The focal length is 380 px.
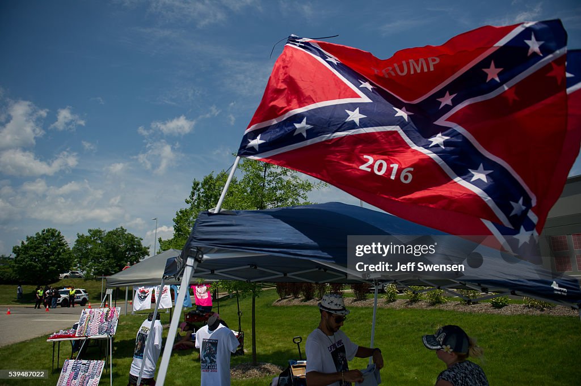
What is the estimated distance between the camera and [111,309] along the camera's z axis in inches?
412

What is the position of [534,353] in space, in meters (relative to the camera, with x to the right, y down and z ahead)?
(6.06, 4.01, 9.43)

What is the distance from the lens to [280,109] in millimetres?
4336

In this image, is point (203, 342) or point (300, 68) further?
point (203, 342)

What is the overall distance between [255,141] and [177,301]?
192 cm

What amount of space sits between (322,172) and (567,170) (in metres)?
2.30

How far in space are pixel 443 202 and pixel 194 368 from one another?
948 cm

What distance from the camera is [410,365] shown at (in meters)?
9.80

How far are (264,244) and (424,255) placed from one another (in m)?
1.72

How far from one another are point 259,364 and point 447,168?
8.39 meters

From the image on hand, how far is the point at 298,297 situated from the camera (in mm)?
24109

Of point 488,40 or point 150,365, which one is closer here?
point 488,40

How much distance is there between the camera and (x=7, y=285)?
59000 mm

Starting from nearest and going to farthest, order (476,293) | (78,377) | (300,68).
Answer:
(300,68) < (78,377) < (476,293)

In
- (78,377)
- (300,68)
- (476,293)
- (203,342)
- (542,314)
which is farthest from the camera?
(476,293)

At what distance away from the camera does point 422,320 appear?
13352 millimetres

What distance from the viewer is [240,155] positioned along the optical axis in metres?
4.14

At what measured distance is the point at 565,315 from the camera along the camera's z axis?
432 inches

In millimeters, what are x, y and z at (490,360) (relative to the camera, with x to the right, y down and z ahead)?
(5076, 4248, 9617)

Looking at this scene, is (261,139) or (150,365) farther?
(150,365)

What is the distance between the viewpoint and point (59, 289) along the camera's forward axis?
4481 centimetres

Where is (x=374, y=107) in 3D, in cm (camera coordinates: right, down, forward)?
(95, -96, 426)

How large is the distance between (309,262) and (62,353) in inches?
491
